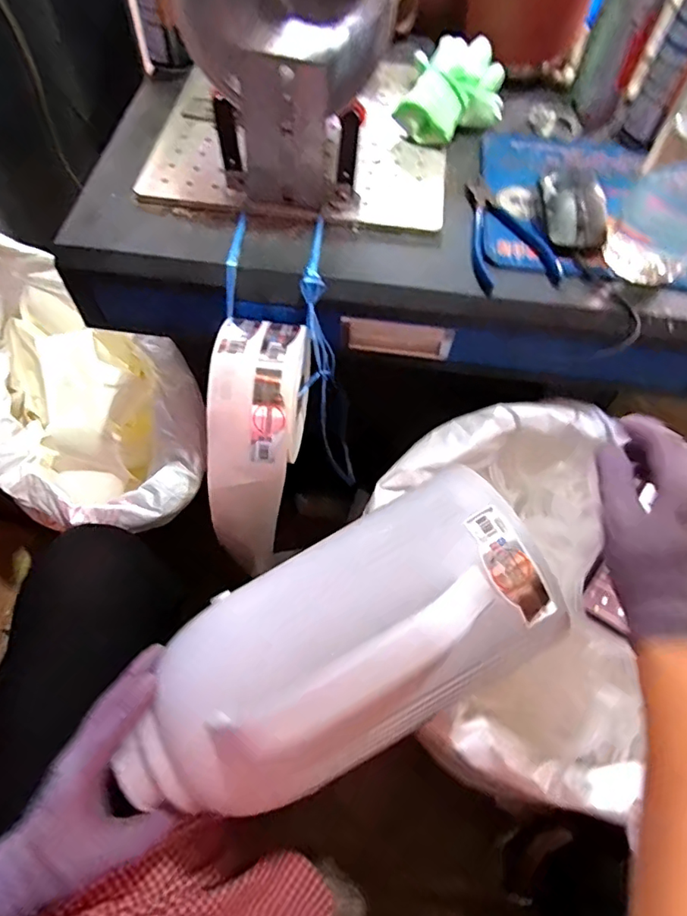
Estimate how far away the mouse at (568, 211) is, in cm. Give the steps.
Endpoints: (572, 168), (572, 253)
Actual span ≈ 8.2 cm
Span in the image = 253 - 168 = 85 px
Focal length ≈ 540 px
Distance = focal length * actual span / span in the image = 540 * 8.2 / 85 = 52.1 cm
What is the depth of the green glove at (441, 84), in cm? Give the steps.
Endpoints: (392, 112), (501, 112)
Actual span ≈ 11.8 cm
Span in the image = 501 - 392 = 109 px
Distance = focal length * actual span / span in the image = 540 * 11.8 / 109 = 58.5 cm
